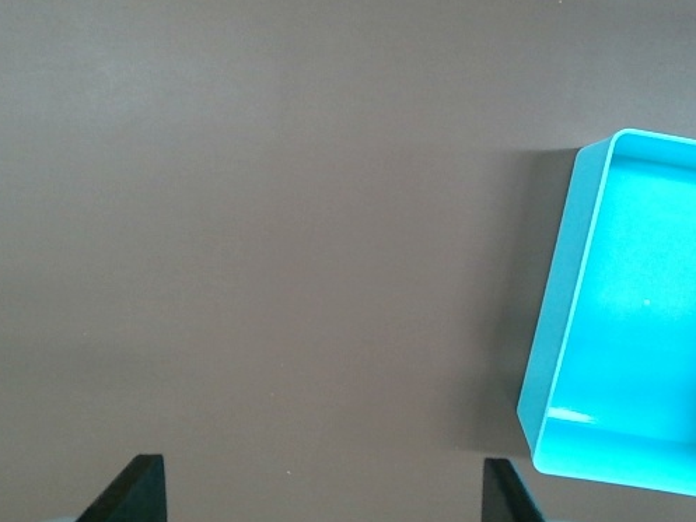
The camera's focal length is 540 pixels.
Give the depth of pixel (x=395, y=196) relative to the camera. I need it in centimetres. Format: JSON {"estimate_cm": 56.1}
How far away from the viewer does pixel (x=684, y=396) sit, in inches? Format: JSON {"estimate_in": 22.8}
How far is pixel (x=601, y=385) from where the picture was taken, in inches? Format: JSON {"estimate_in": 22.9}
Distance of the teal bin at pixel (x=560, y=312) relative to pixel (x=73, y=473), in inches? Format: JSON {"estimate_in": 22.3}
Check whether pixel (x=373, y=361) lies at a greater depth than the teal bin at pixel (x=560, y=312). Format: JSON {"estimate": true}
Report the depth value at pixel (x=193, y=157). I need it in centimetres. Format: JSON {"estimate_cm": 56.3}
